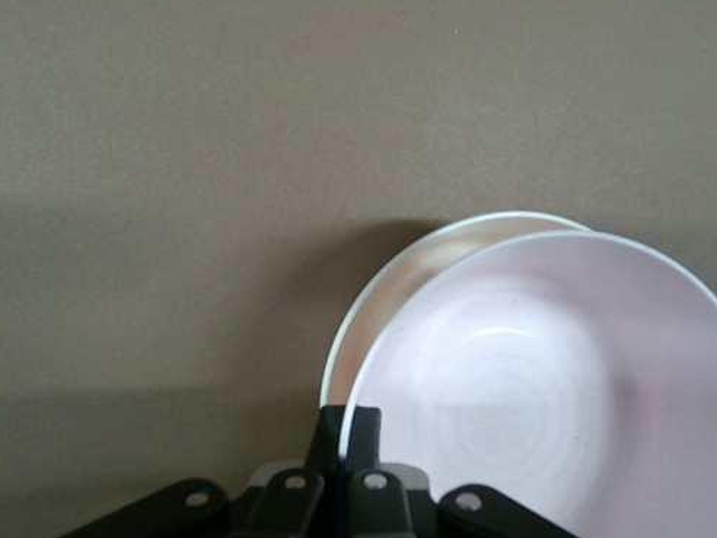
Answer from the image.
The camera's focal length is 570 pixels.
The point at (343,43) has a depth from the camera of 19.4 cm.
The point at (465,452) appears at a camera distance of 16.3 cm.
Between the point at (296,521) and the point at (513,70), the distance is 17.2 cm.
